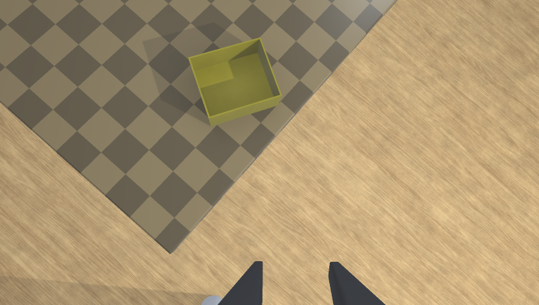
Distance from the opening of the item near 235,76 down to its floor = 3.4 centimeters
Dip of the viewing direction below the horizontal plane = 79°
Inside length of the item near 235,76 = 8.0 centimeters
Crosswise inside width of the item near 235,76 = 6.8 centimeters
